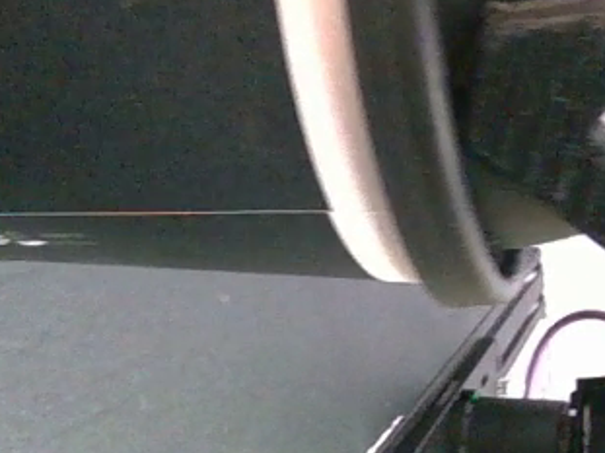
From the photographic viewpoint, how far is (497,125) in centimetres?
8.3

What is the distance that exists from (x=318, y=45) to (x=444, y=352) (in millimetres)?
376

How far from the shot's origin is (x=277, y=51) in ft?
0.278

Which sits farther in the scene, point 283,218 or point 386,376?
point 386,376

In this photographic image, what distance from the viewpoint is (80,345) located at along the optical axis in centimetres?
19.1

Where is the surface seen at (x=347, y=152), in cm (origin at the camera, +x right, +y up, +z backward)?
(0.5, 0.8, -8.6)

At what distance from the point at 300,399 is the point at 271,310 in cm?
4.0

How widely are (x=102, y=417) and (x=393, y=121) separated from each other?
0.142 m

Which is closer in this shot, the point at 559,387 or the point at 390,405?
the point at 390,405

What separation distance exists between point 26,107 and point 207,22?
0.102 feet

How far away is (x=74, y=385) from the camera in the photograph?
0.189 meters

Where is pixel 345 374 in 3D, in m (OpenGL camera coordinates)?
(0.018, -0.063, -0.321)

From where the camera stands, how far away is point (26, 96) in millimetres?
103

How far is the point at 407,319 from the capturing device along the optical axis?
1.277 feet

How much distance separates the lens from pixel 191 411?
0.749 ft

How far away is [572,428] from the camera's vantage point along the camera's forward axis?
38.0cm

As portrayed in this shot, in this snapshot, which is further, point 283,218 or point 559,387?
point 559,387
